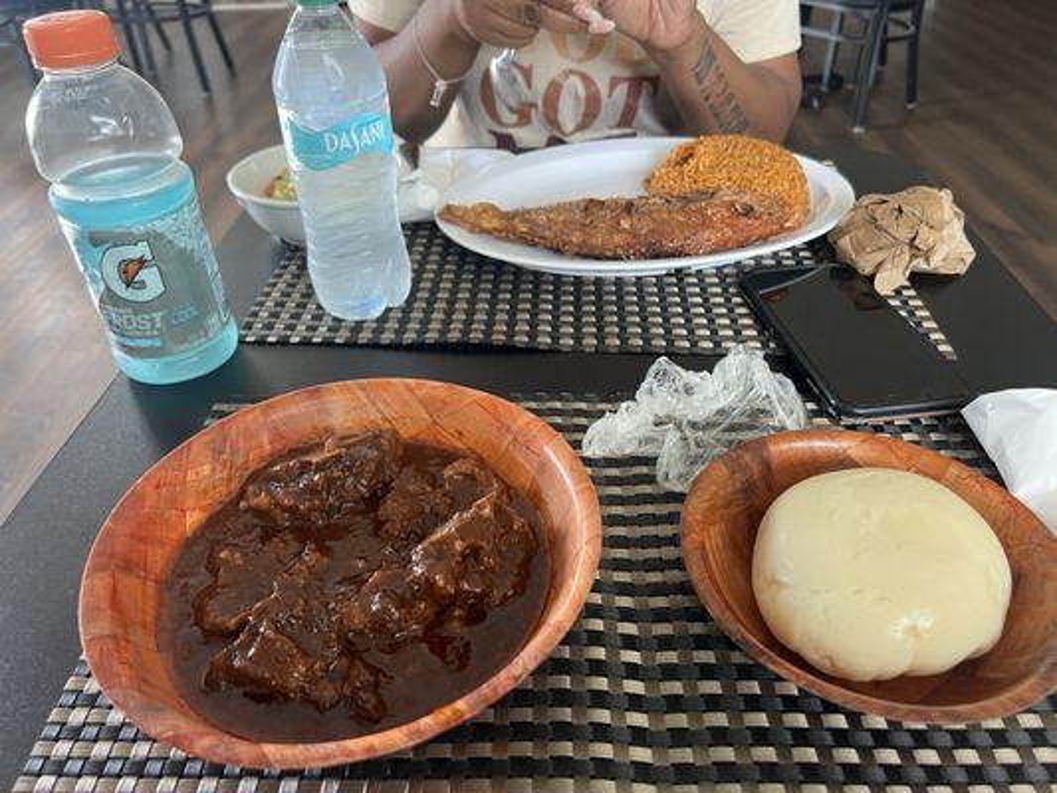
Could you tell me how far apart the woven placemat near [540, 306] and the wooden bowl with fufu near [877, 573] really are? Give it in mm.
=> 303 mm
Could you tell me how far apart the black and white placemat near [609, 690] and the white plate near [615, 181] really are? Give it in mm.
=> 453 mm
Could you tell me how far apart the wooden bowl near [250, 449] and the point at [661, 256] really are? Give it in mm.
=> 305 mm
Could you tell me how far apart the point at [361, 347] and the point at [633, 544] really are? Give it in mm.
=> 222 mm
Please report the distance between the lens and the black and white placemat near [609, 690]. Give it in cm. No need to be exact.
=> 48 cm
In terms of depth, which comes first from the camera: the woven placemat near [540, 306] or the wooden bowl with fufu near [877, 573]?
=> The wooden bowl with fufu
